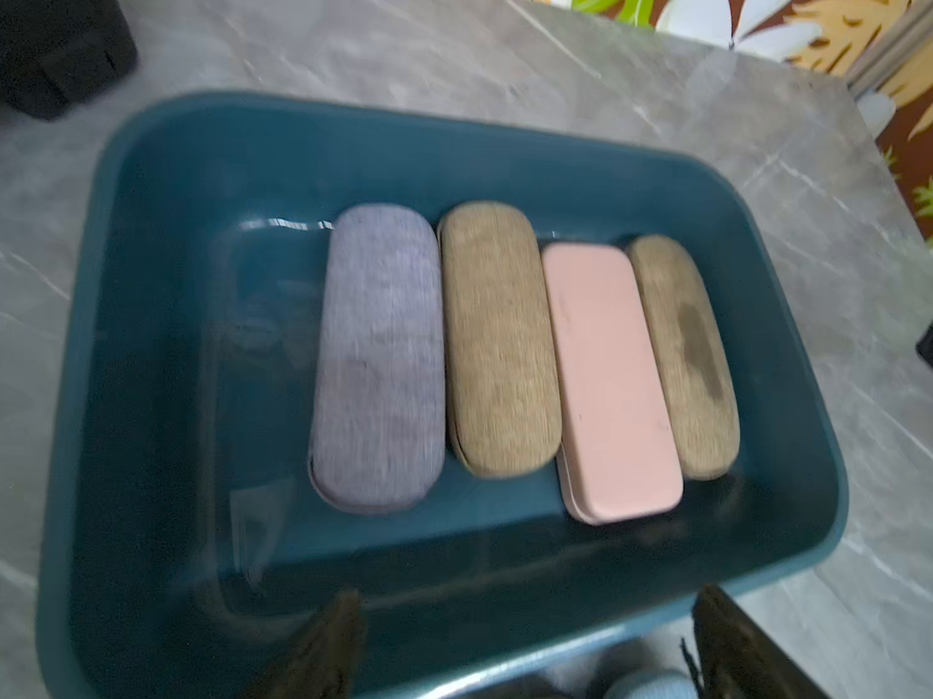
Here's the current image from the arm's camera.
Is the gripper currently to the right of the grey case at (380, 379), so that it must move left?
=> Yes
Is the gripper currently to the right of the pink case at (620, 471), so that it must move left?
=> No
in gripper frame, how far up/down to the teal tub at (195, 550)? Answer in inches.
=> Down 2.5 inches
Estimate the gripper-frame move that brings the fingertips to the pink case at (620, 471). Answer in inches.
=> Right 2.1 inches, then down 2.7 inches, then forward 5.1 inches
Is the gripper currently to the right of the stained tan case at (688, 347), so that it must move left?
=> No
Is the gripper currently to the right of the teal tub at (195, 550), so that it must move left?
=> Yes
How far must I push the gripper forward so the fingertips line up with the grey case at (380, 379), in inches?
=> ~4.8 inches
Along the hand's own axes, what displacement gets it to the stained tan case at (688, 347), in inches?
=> Right 4.2 inches, then down 1.0 inches, then forward 7.7 inches
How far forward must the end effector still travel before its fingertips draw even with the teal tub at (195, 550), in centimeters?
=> ~7.2 centimeters
